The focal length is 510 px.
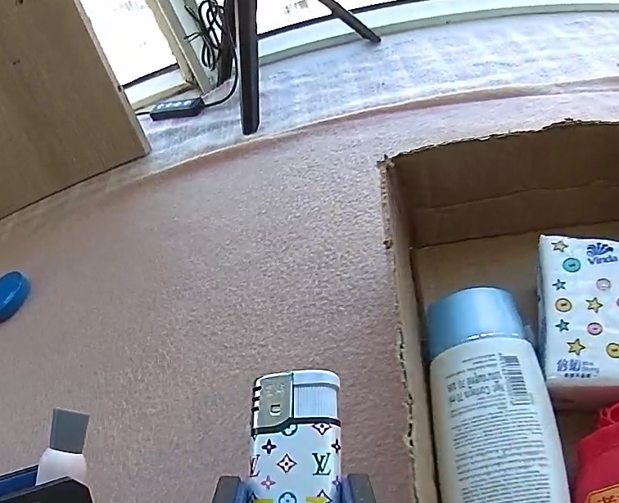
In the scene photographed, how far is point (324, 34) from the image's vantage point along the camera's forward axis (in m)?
0.544

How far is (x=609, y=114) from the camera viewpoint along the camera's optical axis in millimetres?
338

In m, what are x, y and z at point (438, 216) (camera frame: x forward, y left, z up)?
(0.269, -0.069, 0.021)

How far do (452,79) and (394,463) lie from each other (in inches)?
13.66

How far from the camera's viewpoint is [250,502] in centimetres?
10.1

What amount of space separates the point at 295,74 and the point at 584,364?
0.430m

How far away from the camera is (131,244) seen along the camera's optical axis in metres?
0.380

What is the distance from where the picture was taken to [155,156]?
48.2 cm

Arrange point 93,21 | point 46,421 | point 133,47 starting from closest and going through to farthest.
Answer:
point 46,421 < point 93,21 < point 133,47

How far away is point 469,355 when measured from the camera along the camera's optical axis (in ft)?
0.617

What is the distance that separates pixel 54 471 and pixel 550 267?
0.221m

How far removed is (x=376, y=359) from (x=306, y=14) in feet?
1.520

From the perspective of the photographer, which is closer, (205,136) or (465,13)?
(205,136)

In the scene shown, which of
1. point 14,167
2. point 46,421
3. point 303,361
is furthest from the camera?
point 14,167

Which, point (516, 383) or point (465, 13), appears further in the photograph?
point (465, 13)

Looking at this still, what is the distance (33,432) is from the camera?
277 millimetres

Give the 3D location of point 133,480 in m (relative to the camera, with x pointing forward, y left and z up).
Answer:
(0.233, 0.093, -0.117)

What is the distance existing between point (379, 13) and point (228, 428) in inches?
19.41

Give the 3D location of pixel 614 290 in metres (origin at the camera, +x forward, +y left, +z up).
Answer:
(0.189, -0.131, -0.010)

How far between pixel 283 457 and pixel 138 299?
25.3 centimetres

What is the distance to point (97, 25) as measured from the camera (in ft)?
1.751

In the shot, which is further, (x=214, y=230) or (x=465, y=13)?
(x=465, y=13)

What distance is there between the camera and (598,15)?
0.481 m
